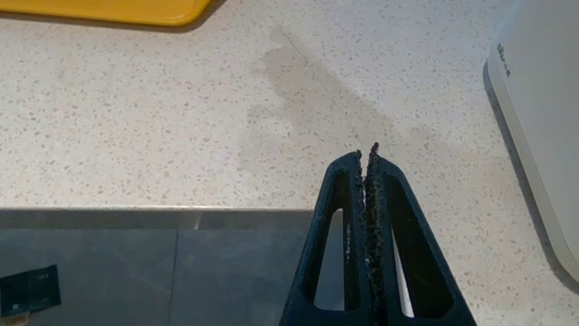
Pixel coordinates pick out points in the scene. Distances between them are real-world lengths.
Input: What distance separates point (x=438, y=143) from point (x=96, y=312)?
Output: 989 millimeters
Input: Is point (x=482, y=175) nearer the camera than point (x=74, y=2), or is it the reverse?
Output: Point (x=482, y=175) is nearer.
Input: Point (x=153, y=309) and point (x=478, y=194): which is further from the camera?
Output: Farther: point (x=153, y=309)
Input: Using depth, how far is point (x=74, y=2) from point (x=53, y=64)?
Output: Around 73 millimeters, point to point.
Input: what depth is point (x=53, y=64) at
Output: Estimated at 419 millimeters.
